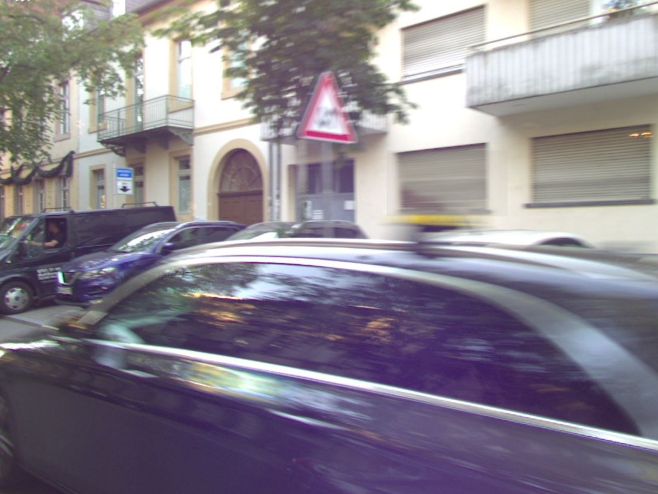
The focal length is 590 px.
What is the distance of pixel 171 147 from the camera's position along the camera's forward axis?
757 inches

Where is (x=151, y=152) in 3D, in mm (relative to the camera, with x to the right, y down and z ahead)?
(-6084, -3144, 20051)

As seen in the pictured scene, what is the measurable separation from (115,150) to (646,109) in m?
17.3

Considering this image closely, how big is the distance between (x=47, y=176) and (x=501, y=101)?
69.8 ft

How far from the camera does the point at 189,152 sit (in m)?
18.6

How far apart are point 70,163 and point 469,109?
1889 cm

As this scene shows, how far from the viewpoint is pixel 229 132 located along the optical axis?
1720 centimetres

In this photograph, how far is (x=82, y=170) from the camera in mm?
23532

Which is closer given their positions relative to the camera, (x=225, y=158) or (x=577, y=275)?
(x=577, y=275)

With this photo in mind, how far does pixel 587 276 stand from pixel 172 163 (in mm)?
18956

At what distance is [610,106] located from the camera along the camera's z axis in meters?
10.2

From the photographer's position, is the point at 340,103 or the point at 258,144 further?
the point at 258,144

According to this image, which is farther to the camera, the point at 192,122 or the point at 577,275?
the point at 192,122

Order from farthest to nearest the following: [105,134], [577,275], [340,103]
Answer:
[105,134] > [340,103] > [577,275]

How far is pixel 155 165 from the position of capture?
1992 cm

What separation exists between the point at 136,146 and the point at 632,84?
15976 mm

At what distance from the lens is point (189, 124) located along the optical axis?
1856 cm

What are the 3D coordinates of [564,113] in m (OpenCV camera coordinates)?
(4.32, -2.38, 10.72)

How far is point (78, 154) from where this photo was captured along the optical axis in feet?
77.9

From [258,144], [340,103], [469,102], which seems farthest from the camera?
[258,144]

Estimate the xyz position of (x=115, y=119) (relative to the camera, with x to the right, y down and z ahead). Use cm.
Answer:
(-792, -458, 2169)

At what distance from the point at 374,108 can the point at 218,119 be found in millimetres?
10298

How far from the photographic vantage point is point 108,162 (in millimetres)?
22079
